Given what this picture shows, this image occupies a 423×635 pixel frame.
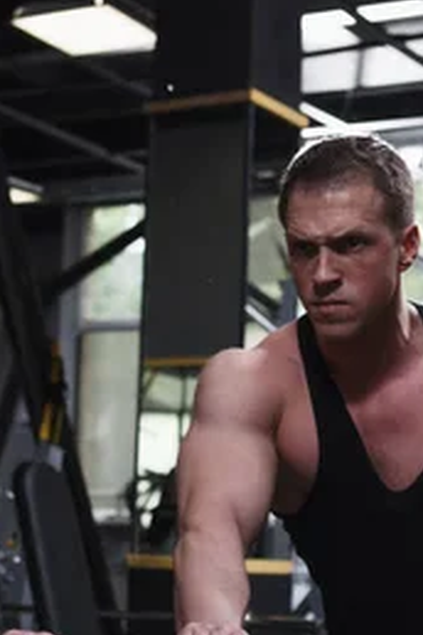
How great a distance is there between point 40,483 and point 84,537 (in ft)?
3.85

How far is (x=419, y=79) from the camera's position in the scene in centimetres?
799

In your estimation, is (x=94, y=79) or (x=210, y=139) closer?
(x=210, y=139)

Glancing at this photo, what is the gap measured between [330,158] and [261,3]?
2.83 metres

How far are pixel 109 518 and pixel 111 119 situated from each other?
7.72 feet

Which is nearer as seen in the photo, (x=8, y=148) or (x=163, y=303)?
(x=163, y=303)

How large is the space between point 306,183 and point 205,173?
8.89 ft

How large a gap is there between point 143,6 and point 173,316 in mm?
2318

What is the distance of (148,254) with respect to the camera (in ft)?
16.1

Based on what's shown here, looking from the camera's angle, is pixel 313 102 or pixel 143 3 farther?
pixel 313 102

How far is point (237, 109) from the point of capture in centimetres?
483

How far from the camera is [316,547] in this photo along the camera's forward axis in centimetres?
223

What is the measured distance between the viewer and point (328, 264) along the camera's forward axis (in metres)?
2.14

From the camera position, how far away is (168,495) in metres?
5.00

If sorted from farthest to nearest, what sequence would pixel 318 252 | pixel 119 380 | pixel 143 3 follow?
pixel 119 380 → pixel 143 3 → pixel 318 252

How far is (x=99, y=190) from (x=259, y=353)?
784cm

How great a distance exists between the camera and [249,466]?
2173mm

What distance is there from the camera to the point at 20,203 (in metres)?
10.3

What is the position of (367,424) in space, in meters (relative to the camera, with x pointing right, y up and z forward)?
(0.21, -0.15, 2.22)

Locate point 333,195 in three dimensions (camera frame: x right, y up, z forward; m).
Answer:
(0.16, 0.16, 2.13)

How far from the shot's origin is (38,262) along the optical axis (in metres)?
10.5

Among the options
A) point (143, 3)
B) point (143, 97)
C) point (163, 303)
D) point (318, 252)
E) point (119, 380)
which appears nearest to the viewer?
point (318, 252)

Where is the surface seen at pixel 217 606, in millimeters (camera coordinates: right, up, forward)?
(8, -365, 2038)
